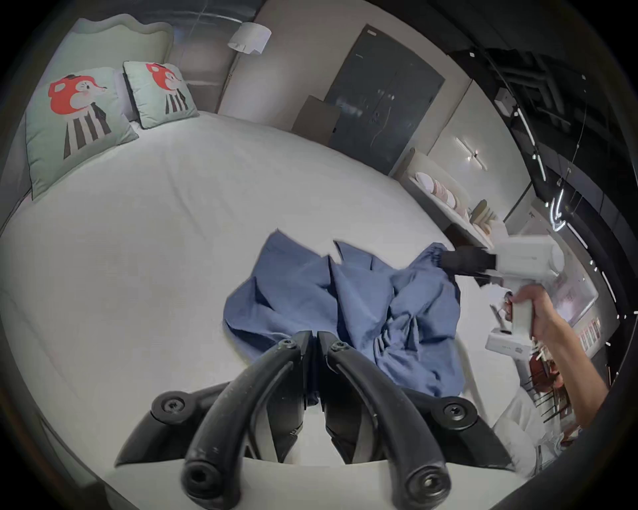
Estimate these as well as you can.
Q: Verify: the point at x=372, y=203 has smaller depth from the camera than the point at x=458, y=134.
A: Yes.
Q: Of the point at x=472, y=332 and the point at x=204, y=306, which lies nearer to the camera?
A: point at x=204, y=306
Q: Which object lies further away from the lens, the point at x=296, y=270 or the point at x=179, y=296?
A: point at x=296, y=270
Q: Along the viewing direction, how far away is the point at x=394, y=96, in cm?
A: 193.5
